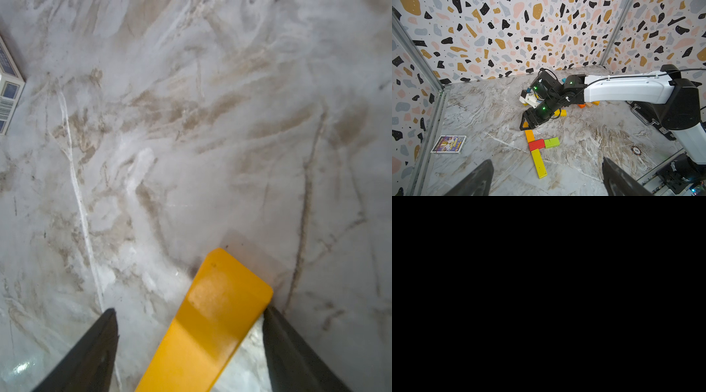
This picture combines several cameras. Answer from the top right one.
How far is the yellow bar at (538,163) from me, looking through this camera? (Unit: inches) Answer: 15.3 in
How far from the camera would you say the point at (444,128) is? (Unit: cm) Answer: 44.8 cm
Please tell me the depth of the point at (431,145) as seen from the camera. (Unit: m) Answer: 0.416 m
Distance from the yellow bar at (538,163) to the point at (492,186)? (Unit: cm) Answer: 15.4 cm
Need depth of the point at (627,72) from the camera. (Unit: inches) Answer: 33.3 in
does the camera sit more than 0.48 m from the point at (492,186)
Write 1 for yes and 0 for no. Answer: 0
